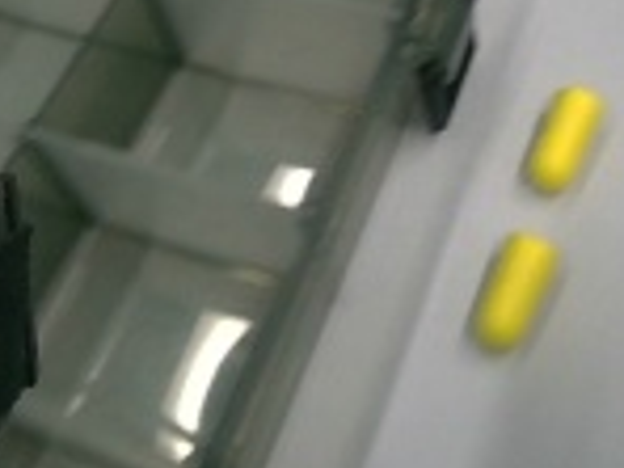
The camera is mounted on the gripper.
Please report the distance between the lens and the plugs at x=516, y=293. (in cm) 19.3 cm
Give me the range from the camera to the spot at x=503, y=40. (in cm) 23.5 cm
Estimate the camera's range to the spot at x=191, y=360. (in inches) 8.2 in
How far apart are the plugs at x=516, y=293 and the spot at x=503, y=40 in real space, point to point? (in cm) 7.6 cm
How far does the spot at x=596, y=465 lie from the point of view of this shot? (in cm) 18.8 cm
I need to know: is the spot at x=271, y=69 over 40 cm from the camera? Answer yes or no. no
